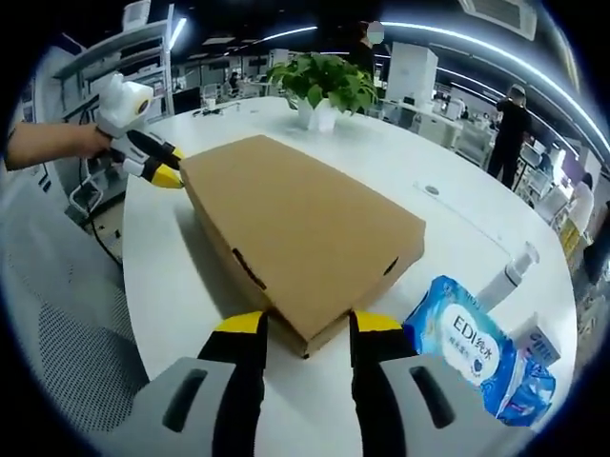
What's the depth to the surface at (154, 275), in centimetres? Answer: 20 cm
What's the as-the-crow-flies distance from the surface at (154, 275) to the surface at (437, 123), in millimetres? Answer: 3301 mm
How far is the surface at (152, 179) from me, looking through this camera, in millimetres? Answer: 204 mm
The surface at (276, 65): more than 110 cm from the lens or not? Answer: No
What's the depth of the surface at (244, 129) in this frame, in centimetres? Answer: 67 cm
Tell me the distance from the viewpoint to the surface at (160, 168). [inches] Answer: 8 in
